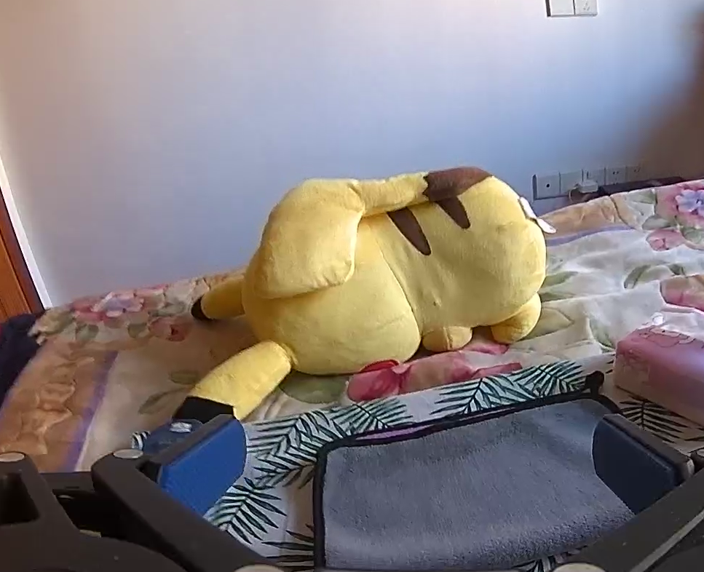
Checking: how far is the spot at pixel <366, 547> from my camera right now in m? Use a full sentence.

By my estimate, the spot at pixel <366, 547> is 0.38 m from the camera.

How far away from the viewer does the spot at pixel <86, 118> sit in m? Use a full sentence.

In camera coordinates, the spot at pixel <86, 118> has a depth of 1.50 m.

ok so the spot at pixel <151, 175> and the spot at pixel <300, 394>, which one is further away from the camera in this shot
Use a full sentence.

In this photo, of the spot at pixel <151, 175> and the spot at pixel <300, 394>, the more distant one is the spot at pixel <151, 175>.

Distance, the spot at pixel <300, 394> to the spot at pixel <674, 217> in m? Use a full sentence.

The Euclidean distance from the spot at pixel <300, 394> to the spot at pixel <674, 217> measures 0.72 m.

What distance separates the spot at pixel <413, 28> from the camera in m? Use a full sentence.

The z-distance from the camera to the spot at pixel <413, 28> is 1.43 m.

